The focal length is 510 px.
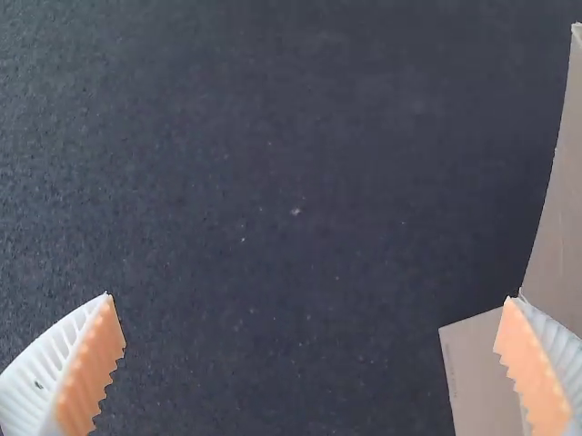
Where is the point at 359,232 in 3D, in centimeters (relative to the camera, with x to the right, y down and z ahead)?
(2.8, 0.3, 30.3)

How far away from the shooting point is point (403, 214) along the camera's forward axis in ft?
1.018

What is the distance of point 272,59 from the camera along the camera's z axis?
0.335 meters

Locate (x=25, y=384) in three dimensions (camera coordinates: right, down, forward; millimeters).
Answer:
(-62, 34, 85)

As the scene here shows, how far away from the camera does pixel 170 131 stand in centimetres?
30.8

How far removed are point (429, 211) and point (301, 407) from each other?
14.5 centimetres

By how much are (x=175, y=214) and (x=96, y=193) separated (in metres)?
0.055

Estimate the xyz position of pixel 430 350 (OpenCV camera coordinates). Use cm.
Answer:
(7.0, 7.3, 28.6)

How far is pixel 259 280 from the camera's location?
286 mm

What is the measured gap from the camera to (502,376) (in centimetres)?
20.9

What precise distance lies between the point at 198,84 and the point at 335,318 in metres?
0.179

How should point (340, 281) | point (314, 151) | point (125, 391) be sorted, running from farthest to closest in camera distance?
point (314, 151), point (340, 281), point (125, 391)

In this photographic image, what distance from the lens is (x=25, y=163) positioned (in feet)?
0.943

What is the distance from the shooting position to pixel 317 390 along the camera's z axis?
0.270 m

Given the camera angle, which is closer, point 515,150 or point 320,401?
point 320,401

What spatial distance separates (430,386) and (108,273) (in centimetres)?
20.2

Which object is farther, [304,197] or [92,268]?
[304,197]

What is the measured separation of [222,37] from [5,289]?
0.766 feet

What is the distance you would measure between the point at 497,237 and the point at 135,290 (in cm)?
23.2

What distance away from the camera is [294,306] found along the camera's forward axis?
0.930 ft

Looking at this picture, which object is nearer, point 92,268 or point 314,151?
point 92,268

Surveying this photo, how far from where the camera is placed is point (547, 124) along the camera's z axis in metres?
0.353

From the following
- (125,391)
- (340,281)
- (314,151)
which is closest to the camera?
(125,391)
